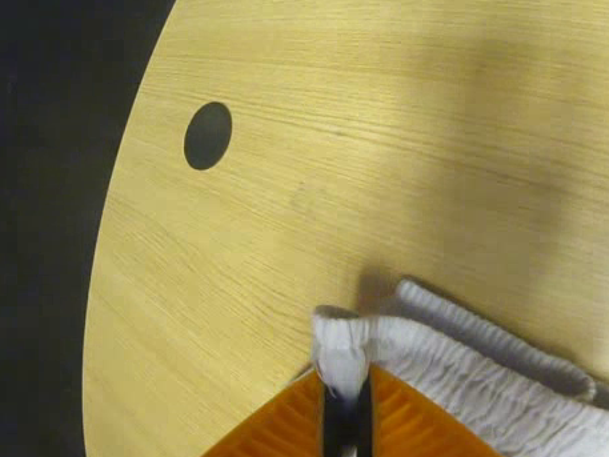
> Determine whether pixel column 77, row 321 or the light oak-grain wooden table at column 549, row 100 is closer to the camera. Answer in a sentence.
Of the two, pixel column 77, row 321 and the light oak-grain wooden table at column 549, row 100, the one nearest the camera is the light oak-grain wooden table at column 549, row 100.
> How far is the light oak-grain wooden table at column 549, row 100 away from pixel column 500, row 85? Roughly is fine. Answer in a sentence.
The distance separating the light oak-grain wooden table at column 549, row 100 and pixel column 500, row 85 is roughly 3 centimetres.
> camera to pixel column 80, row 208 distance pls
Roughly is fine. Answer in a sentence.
Seen from the camera, pixel column 80, row 208 lies at a depth of 39 centimetres.
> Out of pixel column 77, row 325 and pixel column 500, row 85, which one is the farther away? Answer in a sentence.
From the camera's viewpoint, the farther of pixel column 77, row 325 and pixel column 500, row 85 is pixel column 77, row 325.
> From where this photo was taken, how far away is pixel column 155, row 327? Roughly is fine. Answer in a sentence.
Measured from the camera, pixel column 155, row 327 is 34 centimetres away.
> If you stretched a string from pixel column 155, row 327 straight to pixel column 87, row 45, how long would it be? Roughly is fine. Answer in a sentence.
As the crow flies, pixel column 155, row 327 to pixel column 87, row 45 is 29 centimetres.
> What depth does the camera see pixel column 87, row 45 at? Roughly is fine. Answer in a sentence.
The camera is separated from pixel column 87, row 45 by 33 centimetres.
